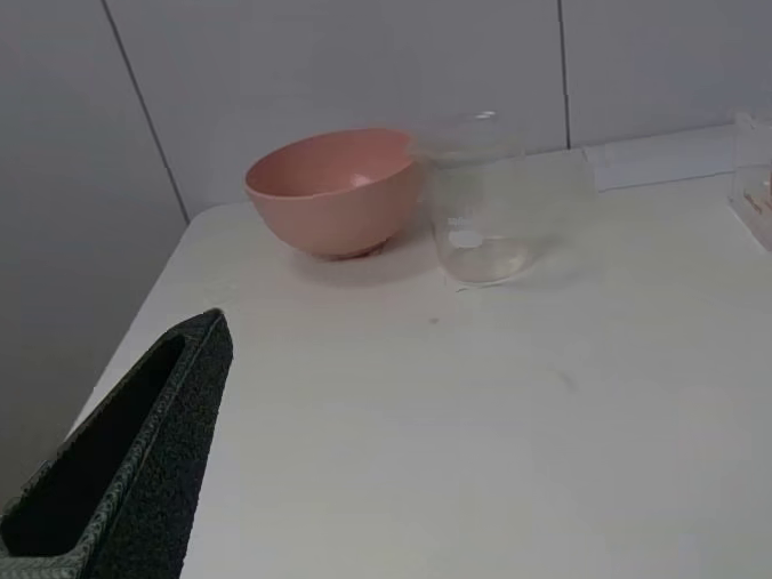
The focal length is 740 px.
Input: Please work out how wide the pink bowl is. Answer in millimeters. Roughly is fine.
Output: Best guess: 126 mm.
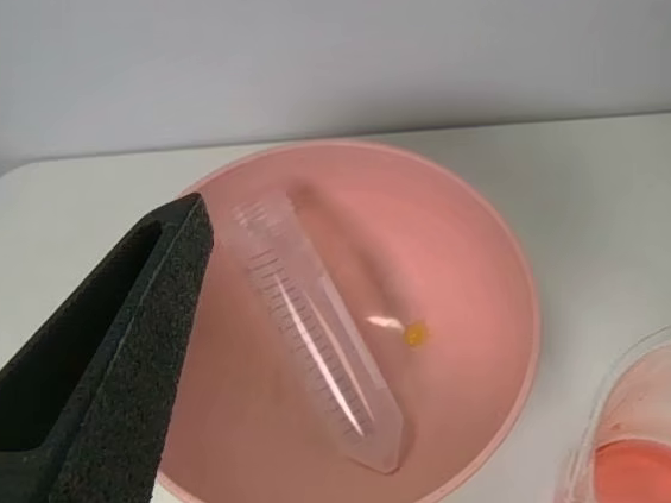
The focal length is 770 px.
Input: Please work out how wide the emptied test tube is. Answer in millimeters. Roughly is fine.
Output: Best guess: 26 mm.
